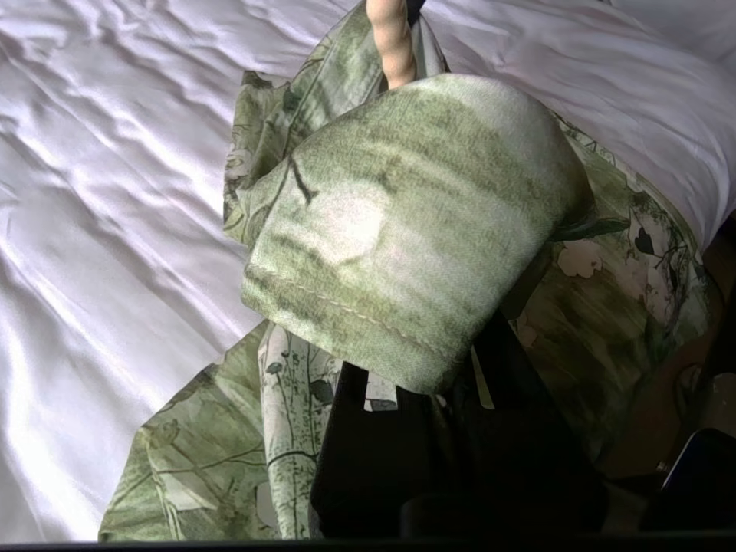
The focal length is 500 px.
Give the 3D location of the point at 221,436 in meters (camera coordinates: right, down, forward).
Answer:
(-0.084, 0.091, 0.278)

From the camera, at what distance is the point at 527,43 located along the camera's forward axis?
512 mm

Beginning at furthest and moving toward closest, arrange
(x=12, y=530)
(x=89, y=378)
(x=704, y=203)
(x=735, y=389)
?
1. (x=704, y=203)
2. (x=735, y=389)
3. (x=89, y=378)
4. (x=12, y=530)

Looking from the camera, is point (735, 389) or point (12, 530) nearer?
point (12, 530)

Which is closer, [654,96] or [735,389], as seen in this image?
[735,389]

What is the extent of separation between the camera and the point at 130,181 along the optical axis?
370 mm

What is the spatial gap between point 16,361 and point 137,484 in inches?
4.21

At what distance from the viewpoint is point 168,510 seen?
0.251m

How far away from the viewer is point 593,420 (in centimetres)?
34.2

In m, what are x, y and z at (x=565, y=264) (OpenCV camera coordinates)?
(0.152, -0.009, 0.378)

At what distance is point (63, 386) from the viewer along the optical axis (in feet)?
0.930

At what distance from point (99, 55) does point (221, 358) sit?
31.4cm

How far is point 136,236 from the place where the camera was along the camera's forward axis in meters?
0.344

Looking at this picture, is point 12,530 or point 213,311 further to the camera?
point 213,311

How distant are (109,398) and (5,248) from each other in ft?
0.445

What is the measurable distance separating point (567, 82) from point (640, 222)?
0.175 m

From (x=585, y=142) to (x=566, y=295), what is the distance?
161 mm

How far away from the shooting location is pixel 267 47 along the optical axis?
1.543 feet

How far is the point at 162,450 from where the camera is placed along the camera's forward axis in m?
0.266

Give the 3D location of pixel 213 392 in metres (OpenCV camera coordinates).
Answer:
(-0.092, 0.069, 0.291)

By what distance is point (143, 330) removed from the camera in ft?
0.996

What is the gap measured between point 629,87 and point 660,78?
0.044m

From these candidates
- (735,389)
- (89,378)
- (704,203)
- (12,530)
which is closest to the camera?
(12,530)
